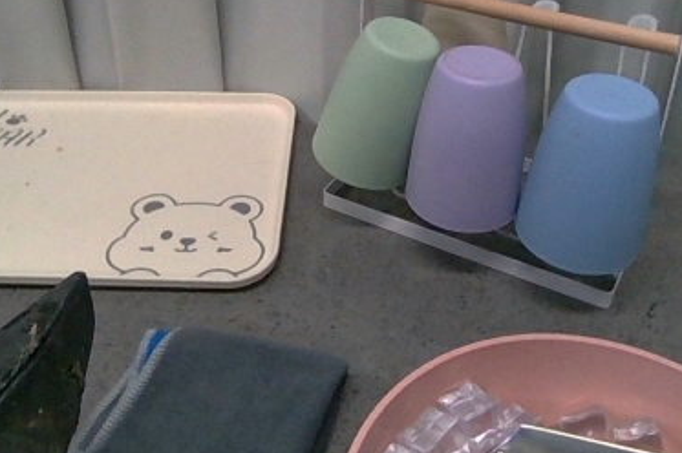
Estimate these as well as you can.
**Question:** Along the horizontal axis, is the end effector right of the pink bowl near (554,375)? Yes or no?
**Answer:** No

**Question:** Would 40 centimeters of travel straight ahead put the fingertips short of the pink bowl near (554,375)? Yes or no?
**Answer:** No

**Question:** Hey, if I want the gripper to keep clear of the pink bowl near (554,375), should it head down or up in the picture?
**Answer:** Up

